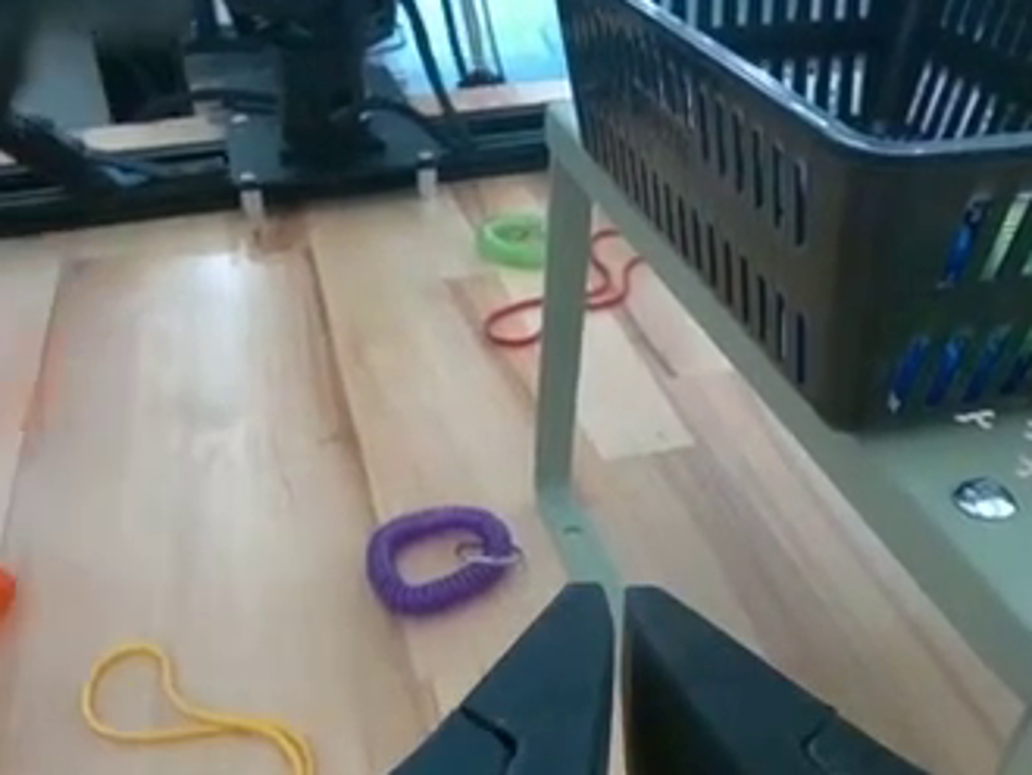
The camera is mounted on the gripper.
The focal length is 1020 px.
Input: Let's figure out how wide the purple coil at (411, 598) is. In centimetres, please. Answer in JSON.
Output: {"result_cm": 5.3}
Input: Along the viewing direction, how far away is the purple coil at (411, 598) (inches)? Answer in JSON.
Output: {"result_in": 13.5}
